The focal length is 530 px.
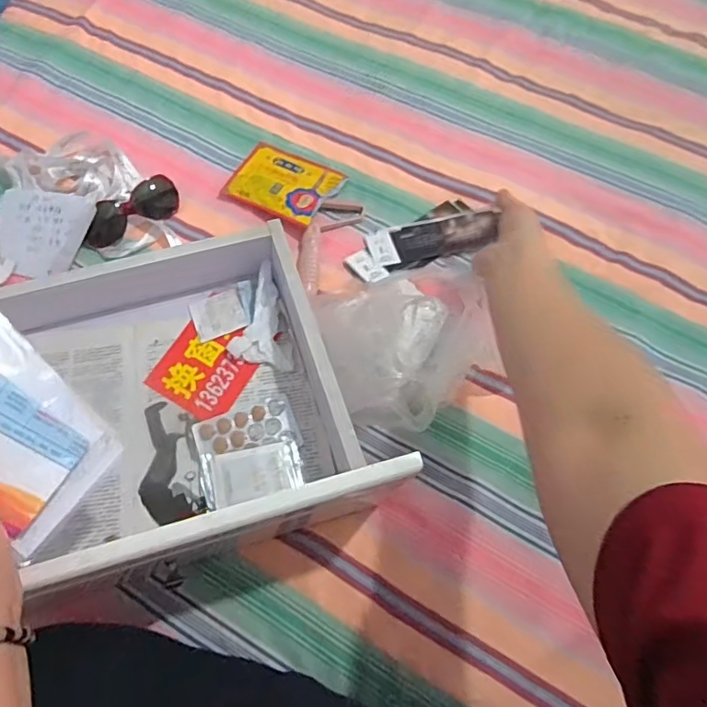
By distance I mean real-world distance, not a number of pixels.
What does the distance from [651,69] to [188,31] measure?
2.564 ft

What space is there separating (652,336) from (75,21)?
0.966m

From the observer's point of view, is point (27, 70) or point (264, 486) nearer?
point (264, 486)

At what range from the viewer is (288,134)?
74.9 centimetres

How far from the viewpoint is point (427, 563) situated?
58.0cm

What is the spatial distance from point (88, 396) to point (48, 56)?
577 millimetres

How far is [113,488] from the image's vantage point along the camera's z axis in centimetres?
53.0

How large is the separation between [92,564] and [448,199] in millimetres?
605

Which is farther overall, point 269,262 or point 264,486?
point 269,262

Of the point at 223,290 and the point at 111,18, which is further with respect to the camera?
the point at 111,18

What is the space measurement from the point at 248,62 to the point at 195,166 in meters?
0.241

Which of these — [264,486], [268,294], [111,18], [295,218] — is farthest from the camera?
[111,18]

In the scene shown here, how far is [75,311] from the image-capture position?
57.7 cm

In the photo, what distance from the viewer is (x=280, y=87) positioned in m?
0.793

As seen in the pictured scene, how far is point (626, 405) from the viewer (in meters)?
0.356

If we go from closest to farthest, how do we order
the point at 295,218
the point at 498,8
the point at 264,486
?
the point at 264,486
the point at 295,218
the point at 498,8

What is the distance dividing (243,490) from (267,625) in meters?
0.127

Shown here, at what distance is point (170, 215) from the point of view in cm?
66.0

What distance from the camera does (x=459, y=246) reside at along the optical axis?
71.8 centimetres

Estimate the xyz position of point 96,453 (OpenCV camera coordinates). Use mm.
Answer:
(-209, 79, 406)

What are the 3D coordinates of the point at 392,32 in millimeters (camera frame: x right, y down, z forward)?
(61, -550, 863)

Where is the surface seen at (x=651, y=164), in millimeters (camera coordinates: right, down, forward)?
(411, -275, 797)

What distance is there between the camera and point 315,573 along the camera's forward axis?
562 mm
